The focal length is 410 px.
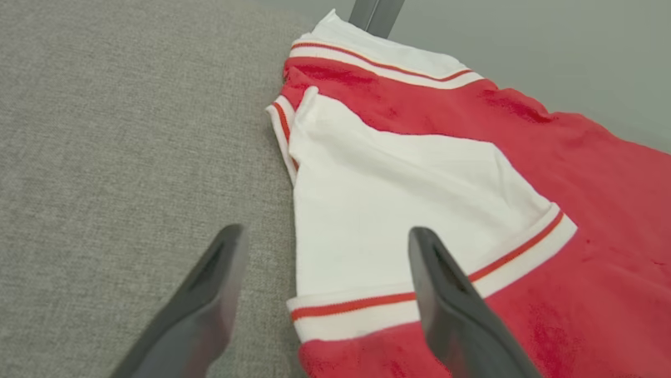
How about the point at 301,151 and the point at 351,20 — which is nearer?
the point at 301,151

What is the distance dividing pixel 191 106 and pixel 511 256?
0.576ft

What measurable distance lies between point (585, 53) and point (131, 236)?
81.4cm

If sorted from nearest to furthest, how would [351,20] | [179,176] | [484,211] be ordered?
[179,176]
[484,211]
[351,20]

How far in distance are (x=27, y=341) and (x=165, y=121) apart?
114 millimetres

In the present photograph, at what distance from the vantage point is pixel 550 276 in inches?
7.37

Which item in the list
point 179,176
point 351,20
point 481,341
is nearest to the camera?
point 481,341

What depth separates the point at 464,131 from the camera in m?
0.27

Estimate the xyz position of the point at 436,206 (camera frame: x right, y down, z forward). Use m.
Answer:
(0.050, 0.009, 0.203)

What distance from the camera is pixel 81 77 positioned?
0.20 m

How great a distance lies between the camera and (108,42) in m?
0.23

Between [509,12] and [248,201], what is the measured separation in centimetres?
65.8

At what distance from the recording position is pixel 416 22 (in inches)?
26.80

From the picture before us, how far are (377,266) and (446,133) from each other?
0.12m

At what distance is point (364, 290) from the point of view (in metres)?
0.16

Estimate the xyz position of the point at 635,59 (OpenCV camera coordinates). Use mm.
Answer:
(532, -229, 742)

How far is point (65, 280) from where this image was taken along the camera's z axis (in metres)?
0.13

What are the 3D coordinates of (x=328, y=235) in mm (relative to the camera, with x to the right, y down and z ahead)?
(-3, 20, 173)

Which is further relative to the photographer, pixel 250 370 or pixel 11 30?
pixel 11 30

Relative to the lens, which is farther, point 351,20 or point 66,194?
point 351,20

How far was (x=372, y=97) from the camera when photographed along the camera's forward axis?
0.842ft

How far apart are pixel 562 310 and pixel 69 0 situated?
0.33 m

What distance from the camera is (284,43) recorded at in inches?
11.55
